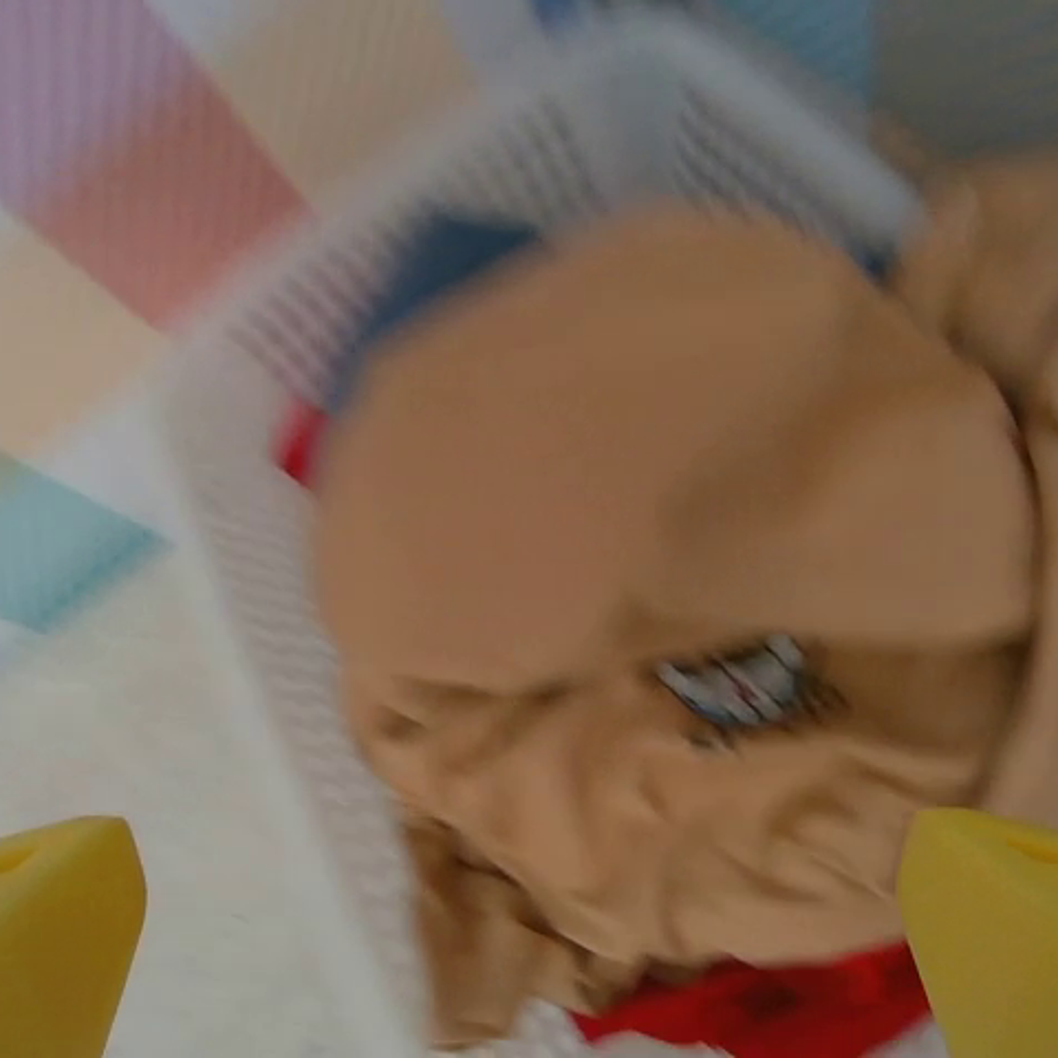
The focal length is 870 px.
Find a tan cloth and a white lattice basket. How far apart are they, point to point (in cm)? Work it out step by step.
Tan cloth: at (677, 441), depth ≈ 20.2 cm
White lattice basket: at (633, 111), depth ≈ 36.5 cm
Difference in the image plane ≈ 15.8 cm
Depth difference = 36.5 − 20.2 = 16.3 cm
Distance = √(difference in the image plane² + depth difference²) = √(15.8² + 16.3²) = 22.7 cm
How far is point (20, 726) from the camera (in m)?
0.444
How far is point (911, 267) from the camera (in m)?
0.246
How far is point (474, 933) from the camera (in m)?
0.251
